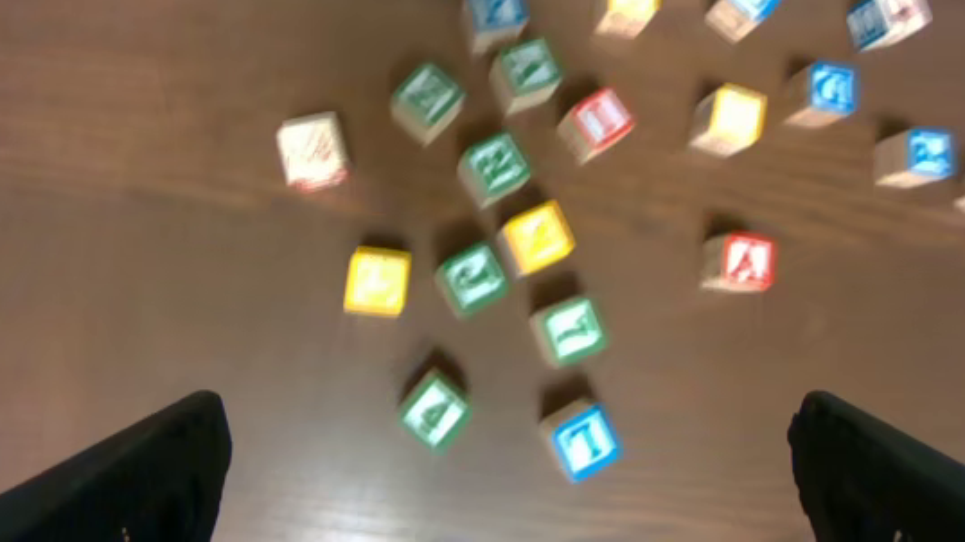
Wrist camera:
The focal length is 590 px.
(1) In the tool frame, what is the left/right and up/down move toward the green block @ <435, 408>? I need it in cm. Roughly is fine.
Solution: 4cm left, then 15cm down
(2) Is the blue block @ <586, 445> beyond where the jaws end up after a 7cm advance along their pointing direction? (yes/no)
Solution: yes
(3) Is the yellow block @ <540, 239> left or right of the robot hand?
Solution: right
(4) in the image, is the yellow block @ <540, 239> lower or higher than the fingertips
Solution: higher
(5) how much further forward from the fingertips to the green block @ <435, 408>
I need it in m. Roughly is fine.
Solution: about 0.16m
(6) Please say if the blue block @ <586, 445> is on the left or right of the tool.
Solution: right
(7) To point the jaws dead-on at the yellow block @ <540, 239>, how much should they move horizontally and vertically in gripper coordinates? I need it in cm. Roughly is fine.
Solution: 2cm right, then 8cm down
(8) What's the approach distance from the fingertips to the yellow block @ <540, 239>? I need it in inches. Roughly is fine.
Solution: about 9in
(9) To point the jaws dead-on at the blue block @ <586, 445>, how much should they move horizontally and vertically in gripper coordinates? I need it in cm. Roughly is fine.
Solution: 4cm right, then 18cm down
